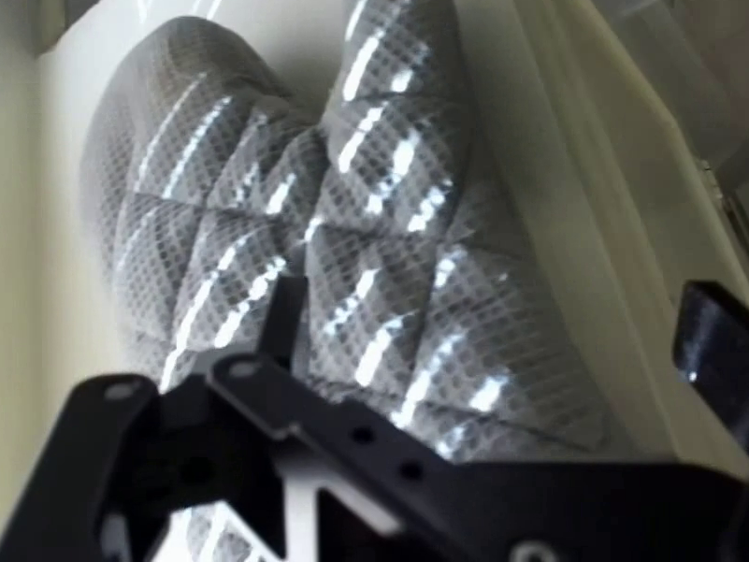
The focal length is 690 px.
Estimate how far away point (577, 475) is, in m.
0.093
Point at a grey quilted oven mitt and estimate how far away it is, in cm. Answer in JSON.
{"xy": [246, 191], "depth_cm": 23.4}
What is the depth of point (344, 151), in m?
0.219
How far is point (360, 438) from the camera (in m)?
0.091
